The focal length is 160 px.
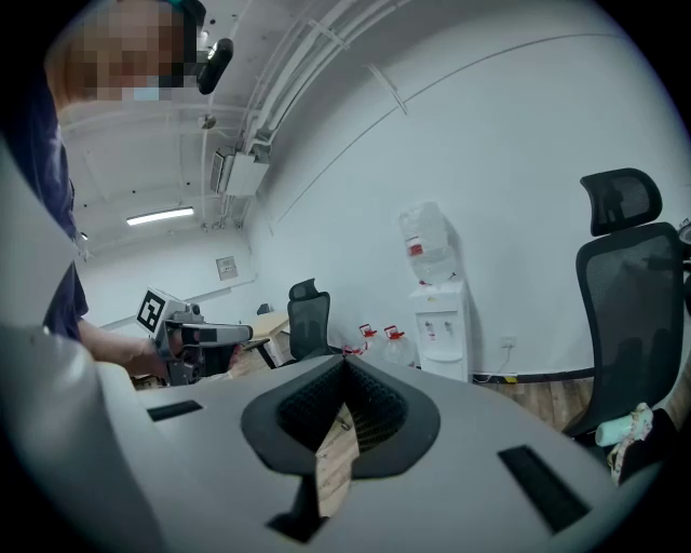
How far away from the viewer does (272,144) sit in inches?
83.28

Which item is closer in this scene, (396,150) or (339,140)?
(396,150)

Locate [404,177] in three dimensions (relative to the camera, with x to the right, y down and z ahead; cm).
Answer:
(42.6, -70.5, 104.5)

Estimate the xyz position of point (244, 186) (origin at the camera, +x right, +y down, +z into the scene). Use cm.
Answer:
(-166.3, -145.8, 224.2)

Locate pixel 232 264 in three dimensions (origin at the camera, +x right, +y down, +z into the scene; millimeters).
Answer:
(-2785, -264, 3554)

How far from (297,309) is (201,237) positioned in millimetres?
3535

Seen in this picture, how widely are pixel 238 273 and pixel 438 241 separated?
4.265 meters

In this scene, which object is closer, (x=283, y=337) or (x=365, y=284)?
(x=365, y=284)

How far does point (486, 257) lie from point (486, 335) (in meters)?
0.524

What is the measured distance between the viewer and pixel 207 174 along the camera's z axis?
1888 millimetres

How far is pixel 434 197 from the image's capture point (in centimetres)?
94.1

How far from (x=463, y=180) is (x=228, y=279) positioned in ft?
14.733

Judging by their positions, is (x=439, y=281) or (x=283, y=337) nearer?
(x=439, y=281)

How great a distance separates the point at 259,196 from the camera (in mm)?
2730

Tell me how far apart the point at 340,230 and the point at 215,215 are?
11.032ft

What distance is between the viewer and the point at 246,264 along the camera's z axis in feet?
12.530

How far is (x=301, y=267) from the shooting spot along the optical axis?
2.221m

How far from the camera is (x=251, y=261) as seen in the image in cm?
390.4

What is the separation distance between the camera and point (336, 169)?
143.5 centimetres

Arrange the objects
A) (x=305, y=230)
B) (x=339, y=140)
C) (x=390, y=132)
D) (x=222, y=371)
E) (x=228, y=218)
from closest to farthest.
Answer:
1. (x=222, y=371)
2. (x=390, y=132)
3. (x=339, y=140)
4. (x=305, y=230)
5. (x=228, y=218)

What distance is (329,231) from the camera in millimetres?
1688

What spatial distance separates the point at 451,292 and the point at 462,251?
1.139 ft

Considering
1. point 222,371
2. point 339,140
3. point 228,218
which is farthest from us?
point 228,218
